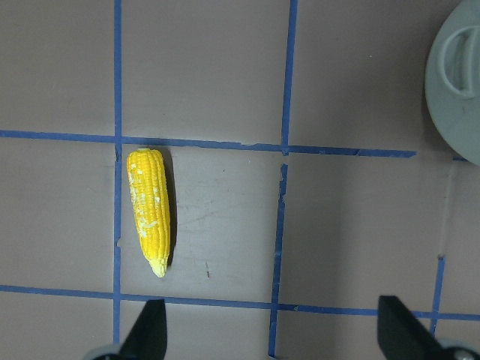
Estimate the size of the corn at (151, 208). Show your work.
Physical size ≈ 18.1 cm
Endpoints: (143, 148), (160, 277)
Size in the image = √((160 - 143)² + (277 - 148)²) = 130 px
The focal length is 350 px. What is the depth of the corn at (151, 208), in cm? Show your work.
Distance from the camera = focal length · physical size / size in the image = 350 · 18.1 / 130 = 48.7 cm
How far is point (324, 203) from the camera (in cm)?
49.8
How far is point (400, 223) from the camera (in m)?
0.500
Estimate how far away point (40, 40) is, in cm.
47.2
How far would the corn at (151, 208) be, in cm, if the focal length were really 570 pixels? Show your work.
Distance from the camera = focal length · physical size / size in the image = 570 · 18.1 / 130 = 79.4 cm
